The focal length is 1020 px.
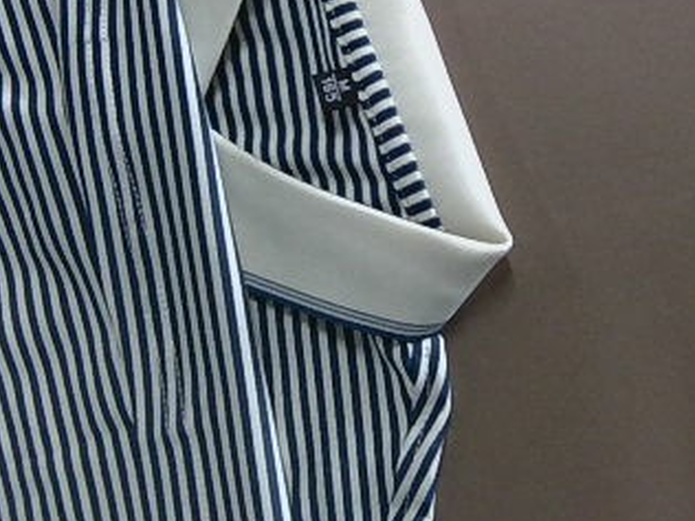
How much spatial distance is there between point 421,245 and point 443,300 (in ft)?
0.066

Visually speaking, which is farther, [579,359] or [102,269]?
[102,269]

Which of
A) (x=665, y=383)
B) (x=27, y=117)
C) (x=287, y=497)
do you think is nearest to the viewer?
(x=665, y=383)

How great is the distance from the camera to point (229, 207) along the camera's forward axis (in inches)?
14.36

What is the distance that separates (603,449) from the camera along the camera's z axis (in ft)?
1.092

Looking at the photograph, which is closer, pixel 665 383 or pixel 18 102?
pixel 665 383

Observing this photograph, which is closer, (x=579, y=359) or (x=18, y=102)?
(x=579, y=359)

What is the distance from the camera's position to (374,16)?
345mm

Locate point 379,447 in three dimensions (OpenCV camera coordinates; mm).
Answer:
(11, 63, 351)

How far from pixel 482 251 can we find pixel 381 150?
50 millimetres

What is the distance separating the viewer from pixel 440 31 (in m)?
0.352

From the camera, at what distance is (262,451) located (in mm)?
349

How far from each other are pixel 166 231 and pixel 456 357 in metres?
0.111

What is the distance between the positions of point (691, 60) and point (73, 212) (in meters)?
0.223

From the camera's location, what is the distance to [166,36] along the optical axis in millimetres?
361

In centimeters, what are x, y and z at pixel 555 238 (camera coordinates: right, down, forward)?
(7.0, -0.7, 33.9)

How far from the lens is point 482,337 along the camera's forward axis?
344 mm

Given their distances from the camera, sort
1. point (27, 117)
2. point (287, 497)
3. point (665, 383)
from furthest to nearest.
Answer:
point (27, 117)
point (287, 497)
point (665, 383)

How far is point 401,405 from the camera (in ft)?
1.148

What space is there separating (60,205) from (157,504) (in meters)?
0.110

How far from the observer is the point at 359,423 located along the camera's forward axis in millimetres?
353

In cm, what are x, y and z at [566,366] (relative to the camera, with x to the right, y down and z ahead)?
(7.2, 3.5, 33.6)

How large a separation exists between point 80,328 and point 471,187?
0.151 m
